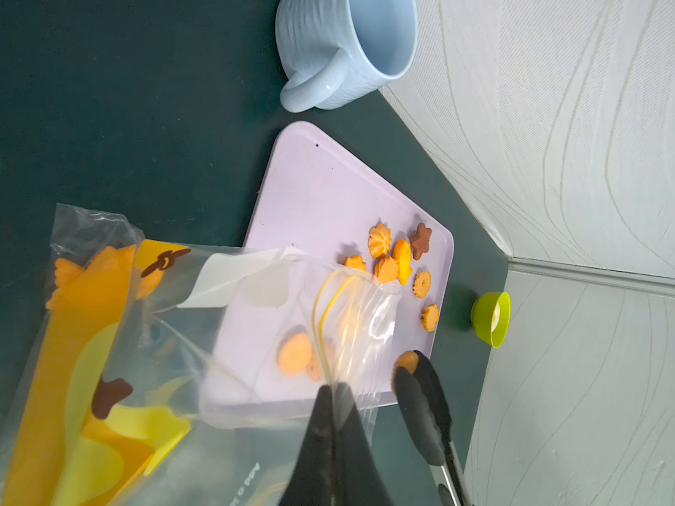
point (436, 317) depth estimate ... 48.4 cm
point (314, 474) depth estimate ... 6.3 cm
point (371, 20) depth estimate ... 24.7 cm
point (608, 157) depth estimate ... 34.1 cm
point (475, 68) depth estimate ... 28.7 cm
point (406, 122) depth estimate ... 40.0 cm
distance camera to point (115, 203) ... 18.5 cm
